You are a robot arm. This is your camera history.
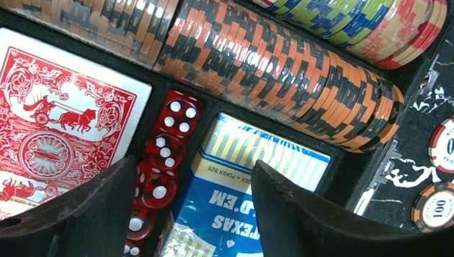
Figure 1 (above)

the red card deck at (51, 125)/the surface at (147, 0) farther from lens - The red card deck at (51, 125).
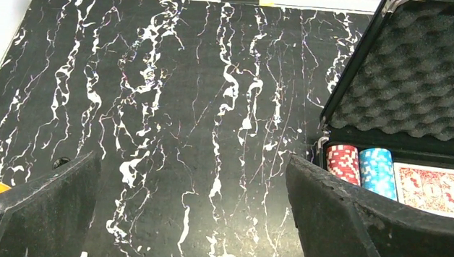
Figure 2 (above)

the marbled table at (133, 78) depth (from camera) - 19.8 inches.
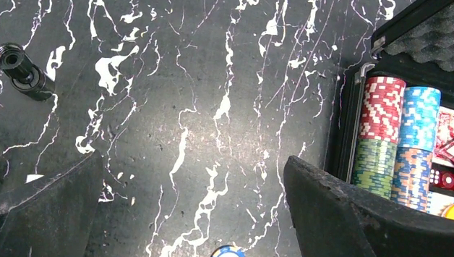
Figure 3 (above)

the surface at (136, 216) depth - 12.0 inches.
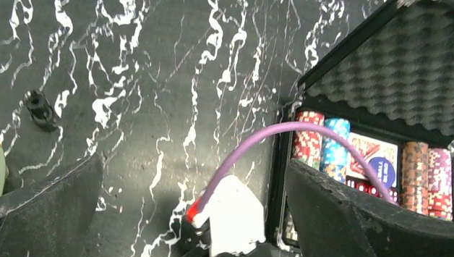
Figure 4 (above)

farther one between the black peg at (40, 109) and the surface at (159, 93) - The surface at (159, 93).
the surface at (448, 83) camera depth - 16.7 inches.
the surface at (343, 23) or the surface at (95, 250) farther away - The surface at (343, 23).
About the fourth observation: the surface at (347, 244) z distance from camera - 3.6 inches.
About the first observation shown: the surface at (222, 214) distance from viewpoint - 6.2 inches.
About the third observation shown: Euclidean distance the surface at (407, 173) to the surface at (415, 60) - 4.7 inches.
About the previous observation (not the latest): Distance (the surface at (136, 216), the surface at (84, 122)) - 4.2 inches.
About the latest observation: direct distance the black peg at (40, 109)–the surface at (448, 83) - 19.6 inches.
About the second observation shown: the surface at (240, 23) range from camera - 22.5 inches.
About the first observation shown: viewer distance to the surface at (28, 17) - 4.3 inches.
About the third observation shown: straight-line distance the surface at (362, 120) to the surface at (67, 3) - 13.1 inches.
